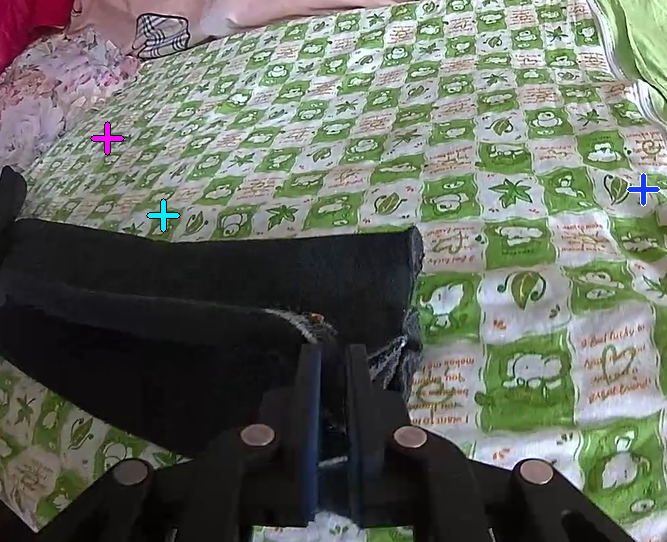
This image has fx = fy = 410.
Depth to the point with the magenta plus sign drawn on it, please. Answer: Maybe 21.3 in.
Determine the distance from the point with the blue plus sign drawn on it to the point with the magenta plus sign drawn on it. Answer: About 26.1 in.
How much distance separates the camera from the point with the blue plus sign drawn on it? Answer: Roughly 8.1 in from the viewpoint.
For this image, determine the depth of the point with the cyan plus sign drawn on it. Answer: The camera is 13.9 in from the point with the cyan plus sign drawn on it.
